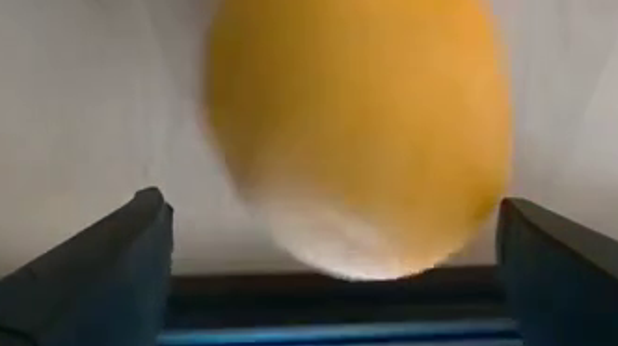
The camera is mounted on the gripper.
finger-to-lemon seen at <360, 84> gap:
3 cm
